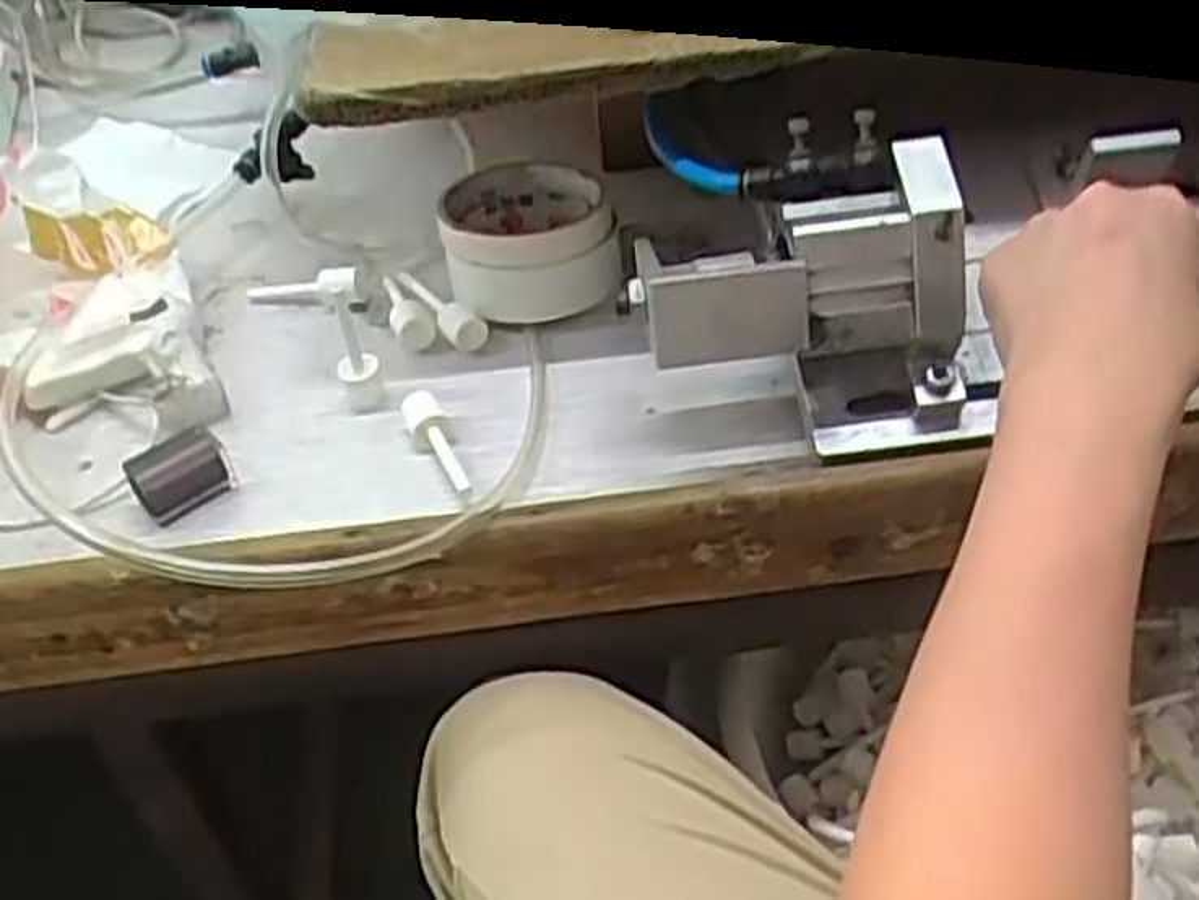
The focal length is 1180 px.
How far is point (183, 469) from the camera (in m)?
0.51
